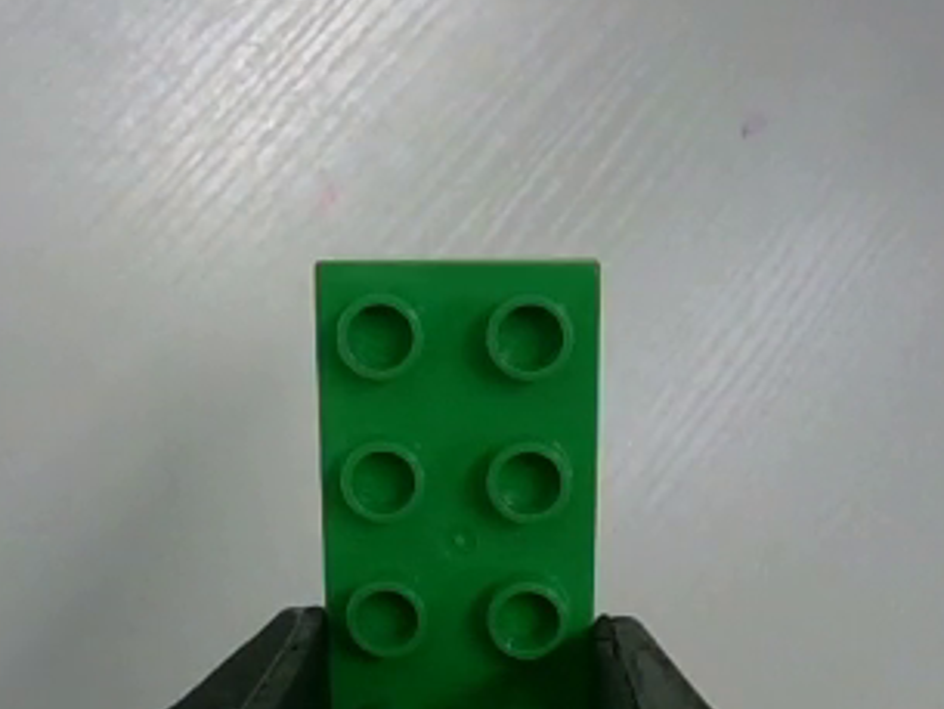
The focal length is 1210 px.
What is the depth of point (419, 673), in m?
0.142
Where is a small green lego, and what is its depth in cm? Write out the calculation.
Position in the image: (456, 366)
Edges: (323, 526), (592, 526)
Span in pixels = 592 − 323 = 269 px
Physical span ≈ 3.1 cm
Distance = focal length × physical span / span in pixels = 1210 × 3.1 / 269 = 13.9 cm
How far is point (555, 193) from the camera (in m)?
0.292
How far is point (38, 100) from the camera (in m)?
0.252
